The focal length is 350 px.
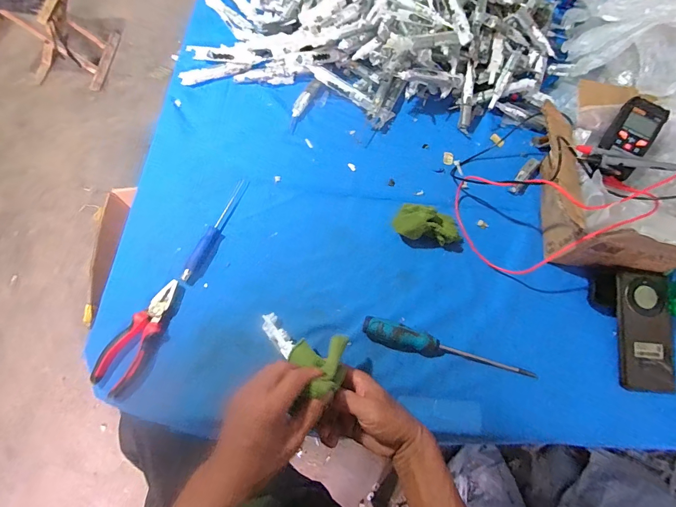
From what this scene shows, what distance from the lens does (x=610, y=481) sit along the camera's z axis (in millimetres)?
843

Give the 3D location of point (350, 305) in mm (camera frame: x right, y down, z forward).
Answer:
(19, 77, 520)

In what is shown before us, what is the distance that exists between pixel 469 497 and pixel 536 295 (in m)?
0.748

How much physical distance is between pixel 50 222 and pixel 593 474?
1780 mm

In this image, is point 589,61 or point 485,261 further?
point 589,61

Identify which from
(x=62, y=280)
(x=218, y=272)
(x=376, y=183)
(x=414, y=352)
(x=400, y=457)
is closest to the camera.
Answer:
(x=400, y=457)

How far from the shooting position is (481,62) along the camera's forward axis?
62.6 centimetres

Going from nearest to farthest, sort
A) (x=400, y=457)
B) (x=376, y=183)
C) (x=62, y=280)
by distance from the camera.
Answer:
(x=400, y=457), (x=376, y=183), (x=62, y=280)

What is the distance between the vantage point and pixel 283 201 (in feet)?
1.925

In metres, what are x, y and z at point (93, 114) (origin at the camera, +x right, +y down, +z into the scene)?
(-0.987, -0.561, 1.430)

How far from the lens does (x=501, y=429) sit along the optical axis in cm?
49.2

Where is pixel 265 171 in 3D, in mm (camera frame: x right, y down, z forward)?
(-123, -140, 603)

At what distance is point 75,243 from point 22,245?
21.3cm

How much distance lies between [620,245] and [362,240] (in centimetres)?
34.6

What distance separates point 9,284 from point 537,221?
1.498 meters

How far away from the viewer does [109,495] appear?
937 millimetres

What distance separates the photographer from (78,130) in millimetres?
1405

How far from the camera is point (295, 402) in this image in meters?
0.363

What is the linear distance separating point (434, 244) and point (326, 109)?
1.052 ft

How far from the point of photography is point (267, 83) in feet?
2.200

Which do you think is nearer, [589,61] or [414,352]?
[414,352]

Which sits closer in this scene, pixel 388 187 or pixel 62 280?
pixel 388 187

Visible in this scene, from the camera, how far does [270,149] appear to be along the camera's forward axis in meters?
0.621
